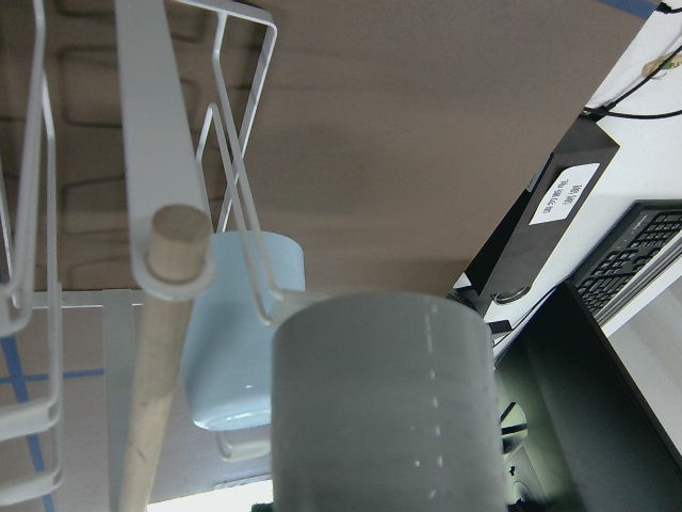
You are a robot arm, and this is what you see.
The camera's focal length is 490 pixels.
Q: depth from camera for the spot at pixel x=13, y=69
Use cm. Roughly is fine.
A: 23
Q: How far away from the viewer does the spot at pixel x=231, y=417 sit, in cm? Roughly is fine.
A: 22
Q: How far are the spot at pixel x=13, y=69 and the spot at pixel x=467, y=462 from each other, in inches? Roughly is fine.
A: 10
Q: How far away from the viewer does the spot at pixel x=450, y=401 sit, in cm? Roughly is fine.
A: 12
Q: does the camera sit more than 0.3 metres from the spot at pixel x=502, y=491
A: no
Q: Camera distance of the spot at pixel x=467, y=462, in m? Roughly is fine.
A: 0.12
